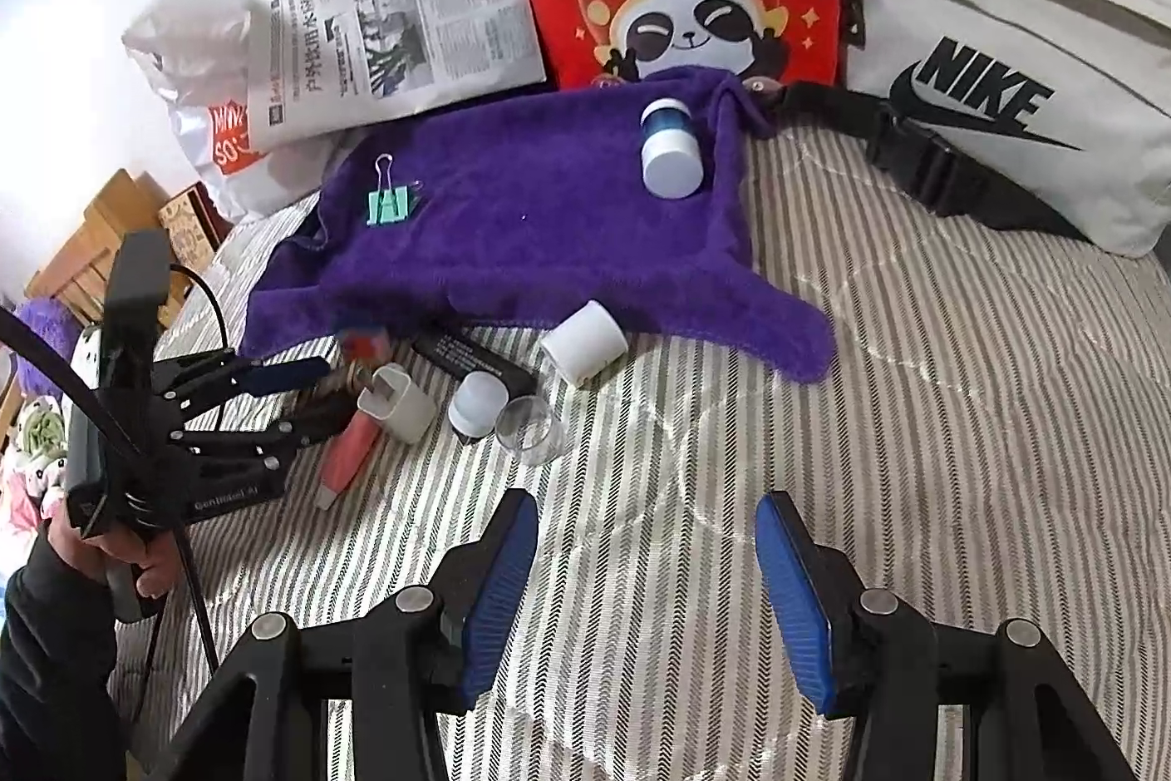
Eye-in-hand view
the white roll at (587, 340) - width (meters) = 0.033
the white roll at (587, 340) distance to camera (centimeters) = 22.1
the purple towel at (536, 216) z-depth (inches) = 12.3
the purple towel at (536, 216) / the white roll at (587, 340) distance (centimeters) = 13.3
